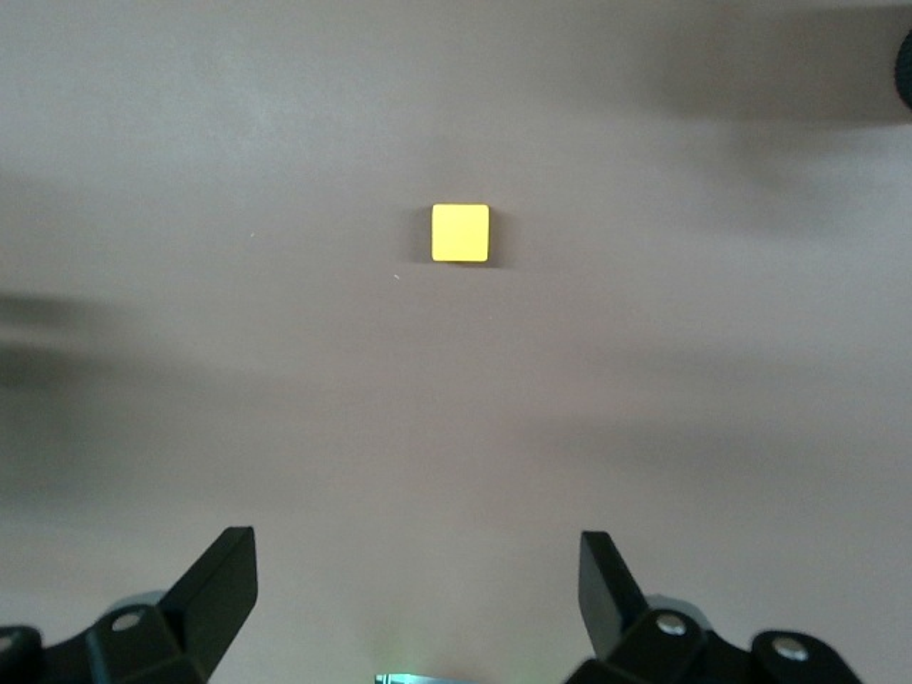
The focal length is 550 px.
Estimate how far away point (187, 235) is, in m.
0.54
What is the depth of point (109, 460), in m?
0.60
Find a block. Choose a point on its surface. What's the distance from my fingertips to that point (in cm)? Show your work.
Where the fingertips would meet: pixel (423, 545), depth ≈ 16.4 cm
Block: pixel (459, 232), depth ≈ 48.8 cm
Forward = object depth − fingertip depth = 48.8 − 16.4 = 32.4 cm
Right of the fingertips ≈ 1.1 cm
Down from the fingertips ≈ -15.8 cm
Straight-line distance = √(forward² + right² + down²) = √(32.4² + 1.1² + (-15.8)²) = 36.1 cm
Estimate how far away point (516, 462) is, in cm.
58.6
